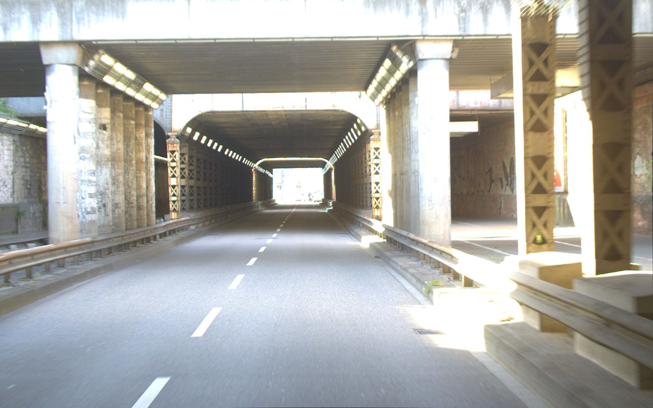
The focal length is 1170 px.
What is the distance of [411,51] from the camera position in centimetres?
2455

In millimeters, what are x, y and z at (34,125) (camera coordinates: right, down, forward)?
(-11123, -2830, 44781)

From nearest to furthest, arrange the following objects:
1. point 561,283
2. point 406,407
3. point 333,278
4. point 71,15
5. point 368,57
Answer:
point 406,407, point 561,283, point 333,278, point 71,15, point 368,57

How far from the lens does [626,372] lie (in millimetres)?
8276

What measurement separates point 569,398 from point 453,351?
385 cm

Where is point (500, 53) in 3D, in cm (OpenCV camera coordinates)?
(404, -332, 2665)

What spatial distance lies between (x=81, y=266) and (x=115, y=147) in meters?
6.62

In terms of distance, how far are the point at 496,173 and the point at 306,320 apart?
4391cm

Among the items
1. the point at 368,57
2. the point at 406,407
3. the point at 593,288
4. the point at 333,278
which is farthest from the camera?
the point at 368,57

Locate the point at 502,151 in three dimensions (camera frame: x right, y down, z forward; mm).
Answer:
(8467, -2295, 55302)

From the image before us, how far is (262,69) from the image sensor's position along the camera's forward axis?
2973 centimetres

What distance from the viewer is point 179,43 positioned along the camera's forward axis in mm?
23961

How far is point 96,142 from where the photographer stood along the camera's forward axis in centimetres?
2624

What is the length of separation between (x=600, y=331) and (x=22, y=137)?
37787 millimetres

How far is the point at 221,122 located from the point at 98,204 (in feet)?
86.6

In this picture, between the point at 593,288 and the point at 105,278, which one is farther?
the point at 105,278

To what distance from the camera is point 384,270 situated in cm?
2411

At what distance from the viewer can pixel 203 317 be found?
14.8m

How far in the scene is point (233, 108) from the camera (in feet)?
148

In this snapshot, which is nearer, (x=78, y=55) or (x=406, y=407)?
(x=406, y=407)

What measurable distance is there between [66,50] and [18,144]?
20.4 metres

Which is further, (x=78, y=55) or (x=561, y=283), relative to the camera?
(x=78, y=55)

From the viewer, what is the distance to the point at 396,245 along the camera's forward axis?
1230 inches
